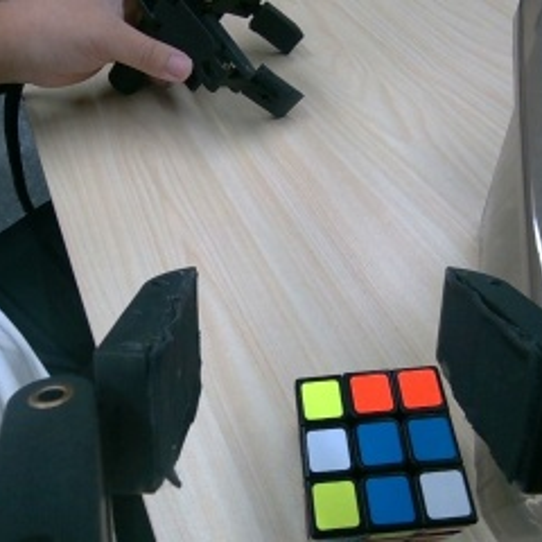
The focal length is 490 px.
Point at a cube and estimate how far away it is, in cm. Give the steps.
Location: (380, 450)
Edges: (303, 463), (456, 450)
Apparent span = √((456 - 303)² + (463 - 450)²) = 154 px
Real span ≈ 5.4 cm
Depth = focal length · real span / apparent span = 490 · 5.4 / 154 = 17.2 cm
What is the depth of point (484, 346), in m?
0.083
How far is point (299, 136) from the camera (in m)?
0.353
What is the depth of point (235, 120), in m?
0.368
